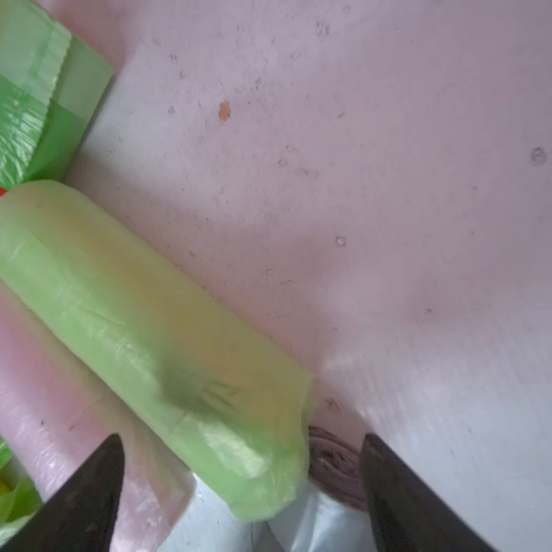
Prompt: Would it be false to say the pink plastic roll at pixel (49, 405) is to the right of the light green roll at pixel (208, 382) from the camera's view?
Response: yes

Prompt: Is more or less of the pink plastic roll at pixel (49, 405) found on the photo's right half than on its left half?
Response: less

